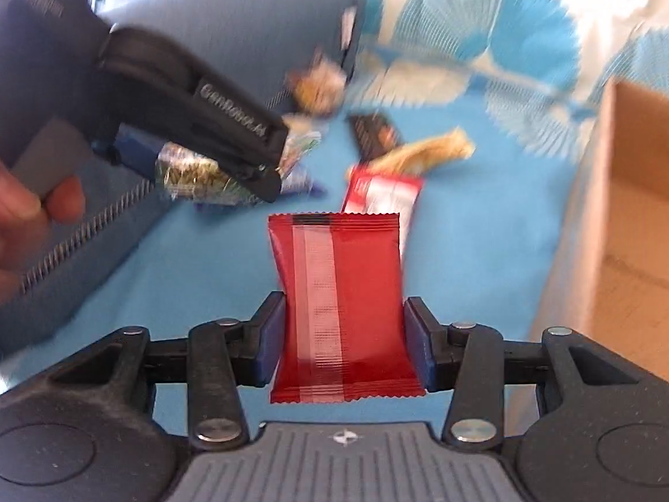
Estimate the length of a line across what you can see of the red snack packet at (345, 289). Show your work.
Actual span ≈ 6.0 cm
Edges: (344, 212), (347, 401)
Span in pixels = √((347 − 344)² + (401 − 212)²) = 189 px
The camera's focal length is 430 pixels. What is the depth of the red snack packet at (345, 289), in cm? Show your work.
Distance from the camera = focal length × actual span / span in pixels = 430 × 6.0 / 189 = 13.7 cm
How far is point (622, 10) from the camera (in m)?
0.458
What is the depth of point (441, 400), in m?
0.236
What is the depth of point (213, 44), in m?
0.386
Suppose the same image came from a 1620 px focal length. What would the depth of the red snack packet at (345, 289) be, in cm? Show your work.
Distance from the camera = focal length × actual span / span in pixels = 1620 × 6.0 / 189 = 51.4 cm
